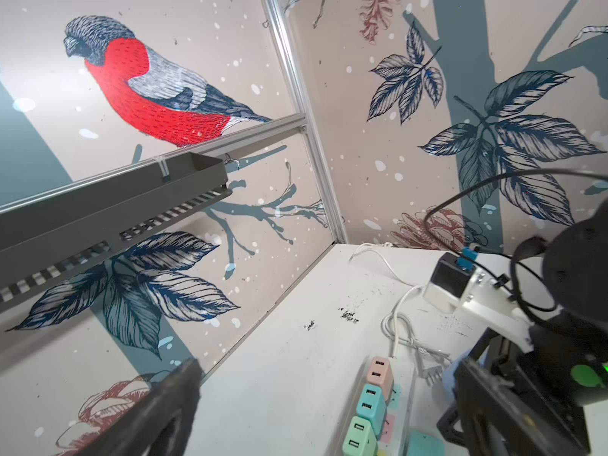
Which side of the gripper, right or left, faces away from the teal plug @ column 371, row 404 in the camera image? left
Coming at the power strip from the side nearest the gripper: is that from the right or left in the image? left
